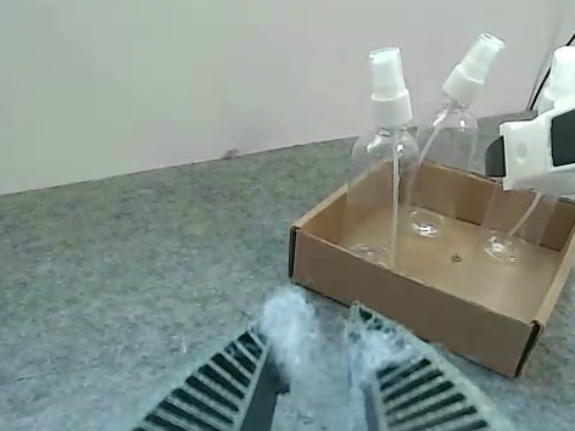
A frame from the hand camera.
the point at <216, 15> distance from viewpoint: 17.8in
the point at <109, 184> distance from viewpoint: 18.1in
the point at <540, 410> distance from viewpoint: 10.7in
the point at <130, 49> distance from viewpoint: 17.1in
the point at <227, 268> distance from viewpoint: 14.4in
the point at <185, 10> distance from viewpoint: 17.3in
